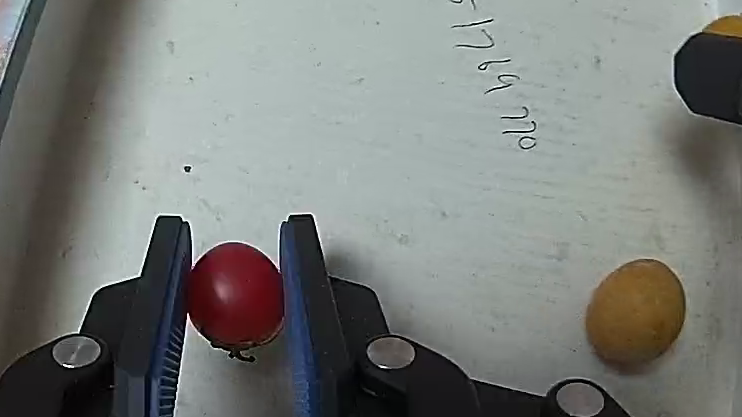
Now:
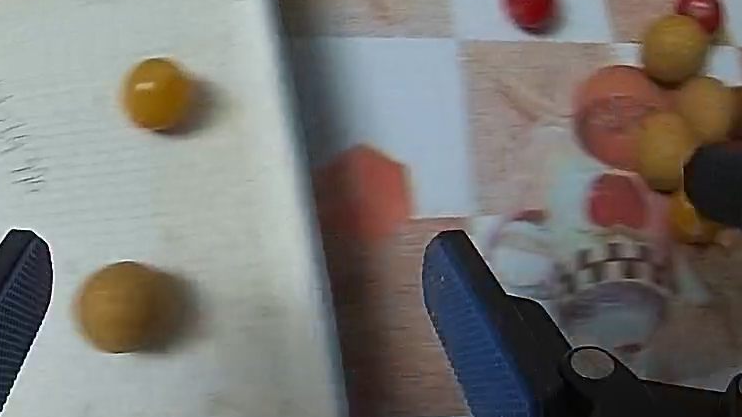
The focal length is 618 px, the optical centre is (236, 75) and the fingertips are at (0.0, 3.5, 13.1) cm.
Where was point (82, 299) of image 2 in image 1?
[602, 296]
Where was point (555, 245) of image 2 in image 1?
out of view
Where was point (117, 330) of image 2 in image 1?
[634, 339]
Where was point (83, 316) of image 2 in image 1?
[596, 316]
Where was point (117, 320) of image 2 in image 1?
[641, 327]
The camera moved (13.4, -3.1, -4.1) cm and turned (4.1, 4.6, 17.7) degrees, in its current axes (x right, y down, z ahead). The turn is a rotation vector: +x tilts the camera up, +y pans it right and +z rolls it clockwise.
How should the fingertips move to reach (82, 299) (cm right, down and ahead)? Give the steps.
In image 1: (602, 296)
Lens distortion: too large to triangulate
Depth by eye ≈ 15.7 cm
Right of the camera ≈ -4.2 cm
Down from the camera ≈ 6.1 cm
Offset = (right, down, depth) - fingertips = (-4.2, 6.1, 15.7) - (0.0, 3.5, 13.1) = (-4.2, 2.6, 2.6) cm
Between the fingers? no
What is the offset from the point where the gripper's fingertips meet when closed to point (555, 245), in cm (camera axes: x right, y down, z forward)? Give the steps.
In image 1: out of view, so can't triangulate
Depth by eye ≈ 17.5 cm
Right of the camera ≈ 10.3 cm
Down from the camera ≈ 5.5 cm
Offset = (right, down, depth) - fingertips = (10.3, 5.5, 17.5) - (0.0, 3.5, 13.1) = (10.3, 2.0, 4.4) cm
Between the fingers? no
